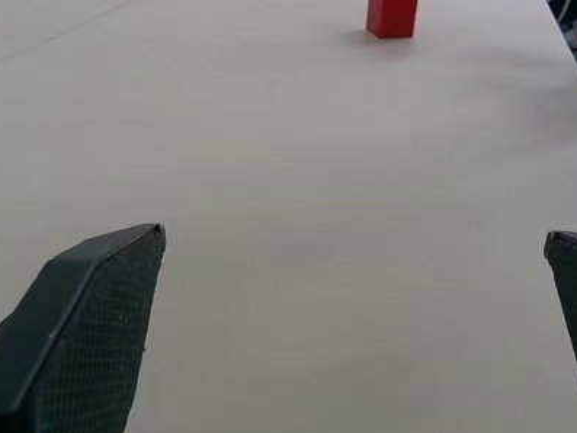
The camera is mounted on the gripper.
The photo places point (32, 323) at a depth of seven centimetres.
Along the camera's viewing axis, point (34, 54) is forty-one centimetres out.
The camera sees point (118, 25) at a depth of forty-seven centimetres.
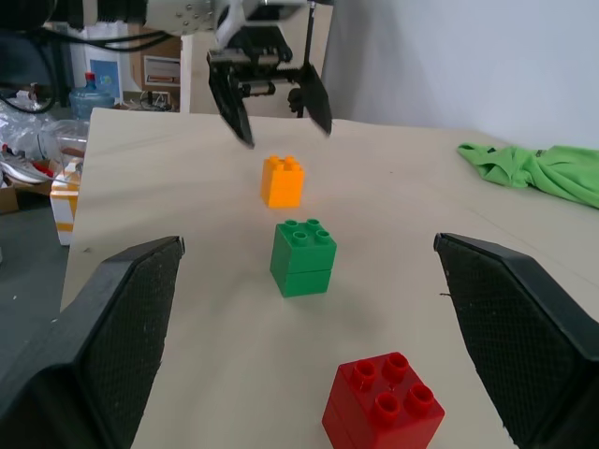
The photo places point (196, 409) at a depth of sixteen centimetres.
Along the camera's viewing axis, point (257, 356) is twenty centimetres out.
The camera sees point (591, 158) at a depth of fifty-four centimetres.
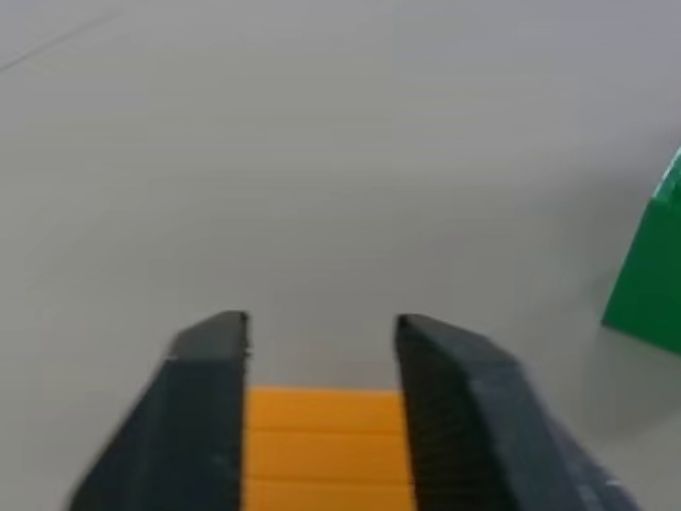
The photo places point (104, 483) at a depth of six centimetres.
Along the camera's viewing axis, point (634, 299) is eighteen centimetres out.
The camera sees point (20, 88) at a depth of twenty-eight centimetres.
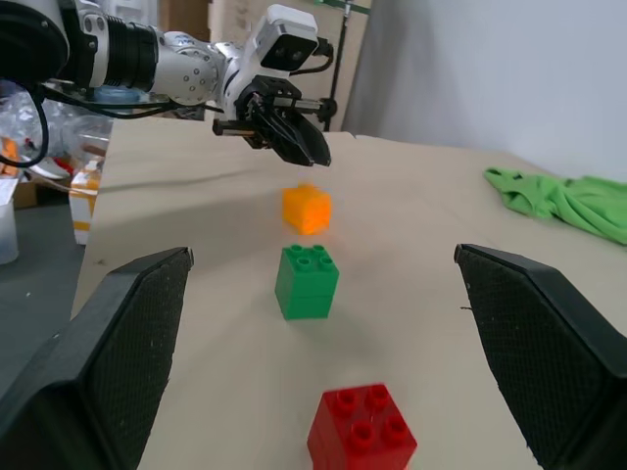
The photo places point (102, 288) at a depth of seven centimetres.
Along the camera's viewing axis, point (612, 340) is six centimetres out.
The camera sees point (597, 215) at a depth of fifty-two centimetres.
